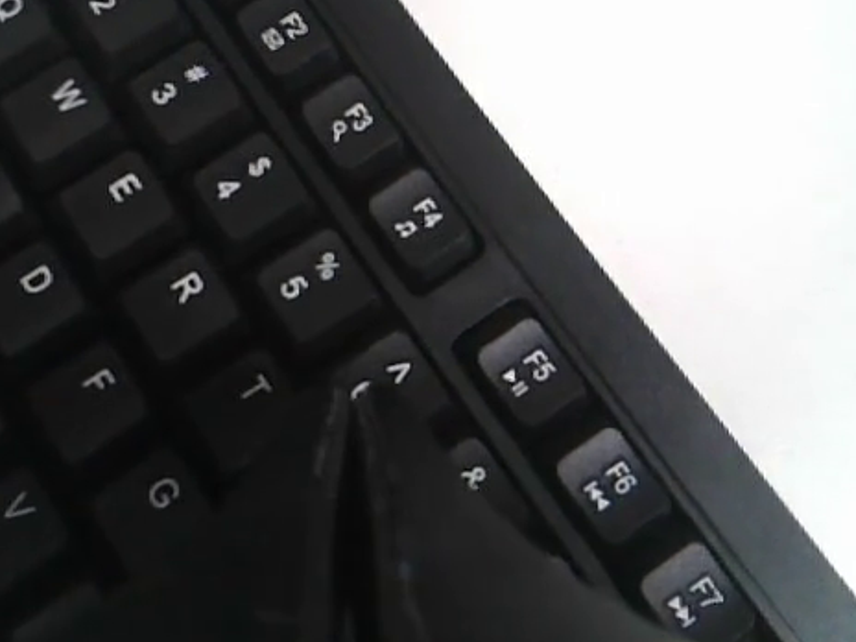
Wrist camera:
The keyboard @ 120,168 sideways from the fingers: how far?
3.5 centimetres to the left, approximately.
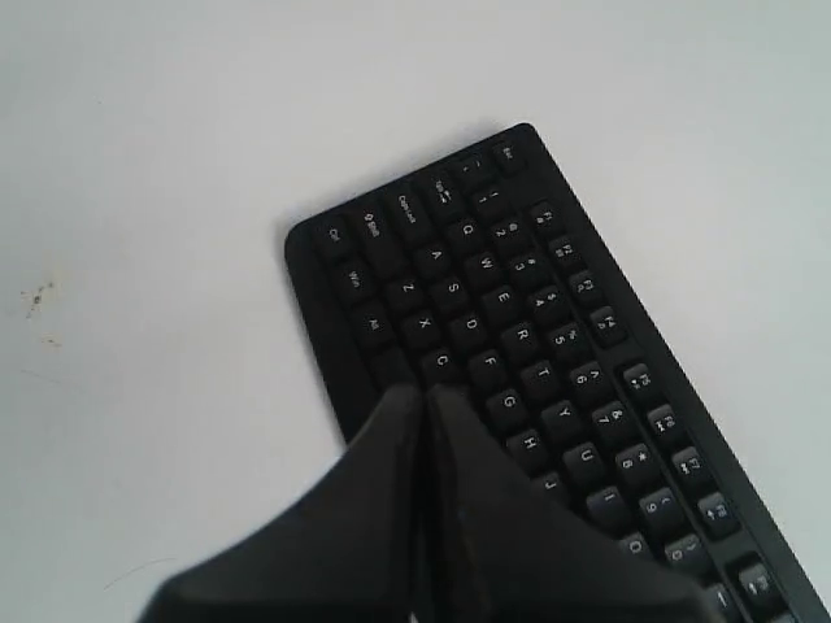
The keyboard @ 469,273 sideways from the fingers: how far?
2.6 centimetres to the right, approximately.
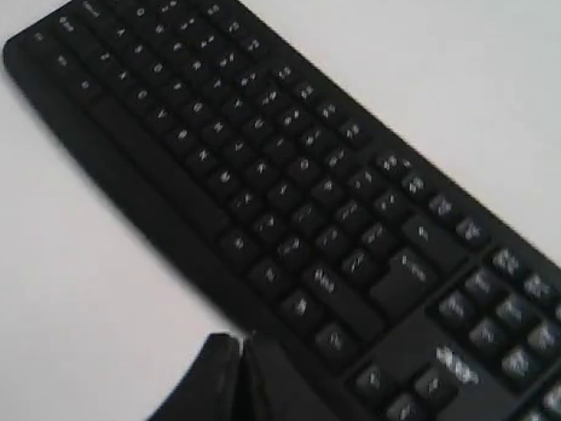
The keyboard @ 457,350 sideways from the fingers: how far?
11.0 centimetres to the right, approximately.
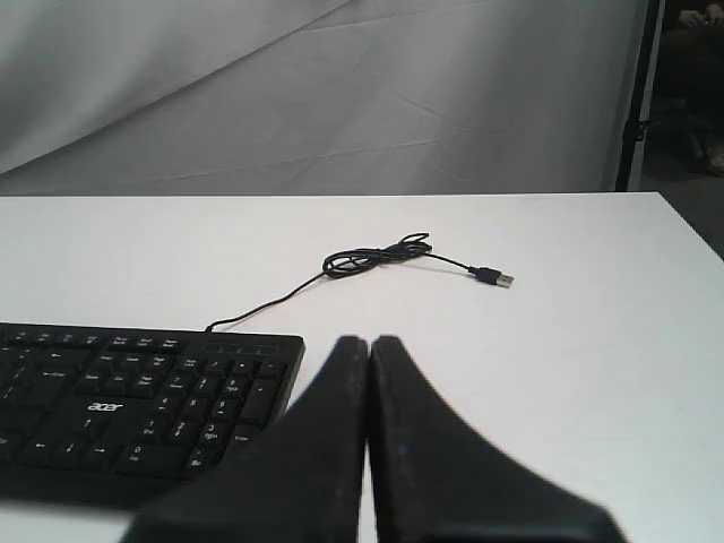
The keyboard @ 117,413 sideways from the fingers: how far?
15.3 centimetres to the left, approximately.
